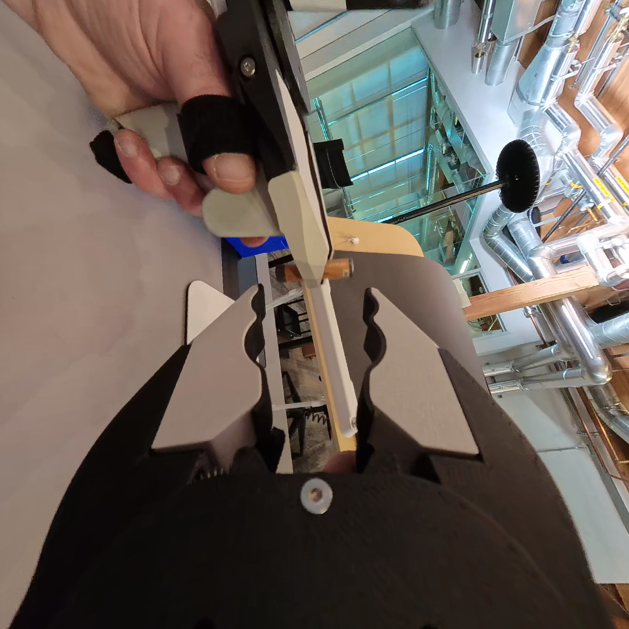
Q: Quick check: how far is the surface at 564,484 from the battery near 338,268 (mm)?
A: 4942 mm
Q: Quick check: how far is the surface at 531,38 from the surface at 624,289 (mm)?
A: 2971 mm
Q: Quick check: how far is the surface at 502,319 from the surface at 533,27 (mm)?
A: 3025 mm
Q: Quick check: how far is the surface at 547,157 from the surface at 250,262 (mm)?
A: 3236 mm
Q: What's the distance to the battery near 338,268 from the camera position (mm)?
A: 140 mm
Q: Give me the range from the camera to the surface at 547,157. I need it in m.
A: 2.424 m
